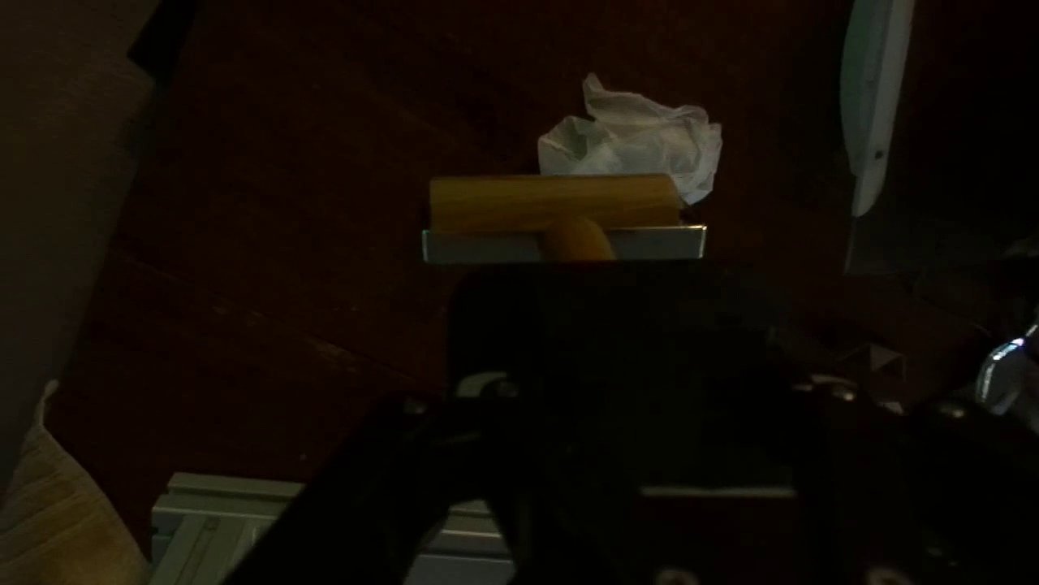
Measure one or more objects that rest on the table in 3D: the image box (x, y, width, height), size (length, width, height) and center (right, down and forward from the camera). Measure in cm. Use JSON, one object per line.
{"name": "crumpled white tissue", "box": [538, 73, 184, 132], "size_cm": [11.6, 6.0, 1.8], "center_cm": [7.4, -9.4, 37.2]}

